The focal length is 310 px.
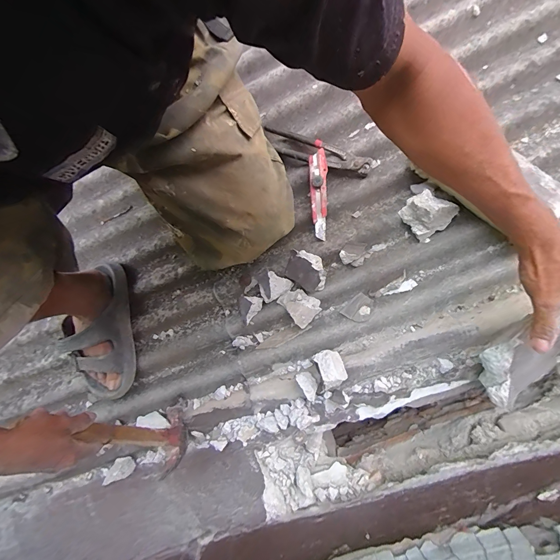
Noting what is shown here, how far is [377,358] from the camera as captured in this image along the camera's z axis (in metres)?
0.53

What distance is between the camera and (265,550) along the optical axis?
17.27 inches

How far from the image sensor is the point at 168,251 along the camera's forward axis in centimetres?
67.2

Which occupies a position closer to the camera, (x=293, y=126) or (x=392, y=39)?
(x=392, y=39)

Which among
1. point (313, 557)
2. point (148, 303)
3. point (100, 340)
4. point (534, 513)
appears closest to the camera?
point (534, 513)

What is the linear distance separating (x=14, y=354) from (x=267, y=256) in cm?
66.5

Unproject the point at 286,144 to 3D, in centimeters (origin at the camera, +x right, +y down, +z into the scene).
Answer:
(1.3, -26.8, 60.9)

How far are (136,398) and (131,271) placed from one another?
0.881 ft

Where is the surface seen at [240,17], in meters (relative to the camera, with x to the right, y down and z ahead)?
(-0.032, -0.211, 0.248)

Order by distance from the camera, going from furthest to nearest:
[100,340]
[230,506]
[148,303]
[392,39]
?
[148,303] > [100,340] > [230,506] > [392,39]

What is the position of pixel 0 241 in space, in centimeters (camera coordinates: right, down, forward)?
(-26.8, -3.7, 29.6)

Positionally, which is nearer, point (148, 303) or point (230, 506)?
point (230, 506)

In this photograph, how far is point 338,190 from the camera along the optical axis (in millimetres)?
579

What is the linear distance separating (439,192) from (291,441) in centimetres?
51.0

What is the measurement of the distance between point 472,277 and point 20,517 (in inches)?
41.04

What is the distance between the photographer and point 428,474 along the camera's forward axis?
470mm

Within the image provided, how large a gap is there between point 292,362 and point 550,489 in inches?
14.68

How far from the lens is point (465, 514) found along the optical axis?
0.37 meters

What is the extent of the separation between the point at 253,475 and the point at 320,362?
233 millimetres

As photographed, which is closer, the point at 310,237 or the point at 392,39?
the point at 392,39

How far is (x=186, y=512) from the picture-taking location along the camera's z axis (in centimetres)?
55.1

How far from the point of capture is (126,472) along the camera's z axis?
2.057 ft

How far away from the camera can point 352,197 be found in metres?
0.58
